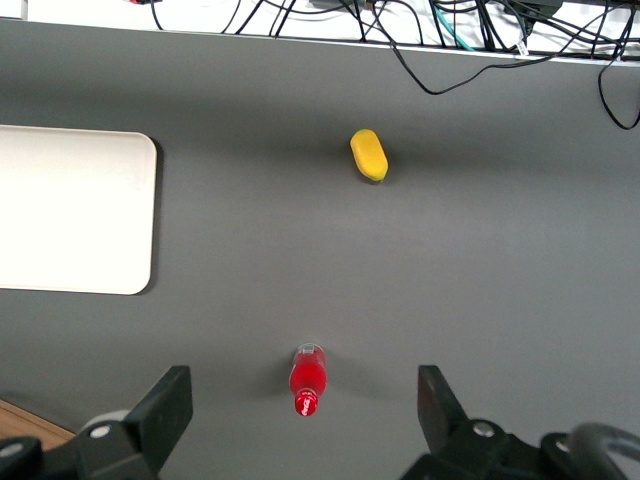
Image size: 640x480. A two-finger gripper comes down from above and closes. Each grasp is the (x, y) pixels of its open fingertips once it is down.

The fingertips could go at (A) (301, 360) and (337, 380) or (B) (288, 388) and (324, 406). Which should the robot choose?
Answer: B

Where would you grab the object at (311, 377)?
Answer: [[281, 396], [331, 396]]

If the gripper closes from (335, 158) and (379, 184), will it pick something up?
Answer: No

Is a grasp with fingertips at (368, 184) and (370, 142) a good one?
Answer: No

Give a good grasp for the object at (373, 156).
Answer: [[349, 166], [384, 151]]

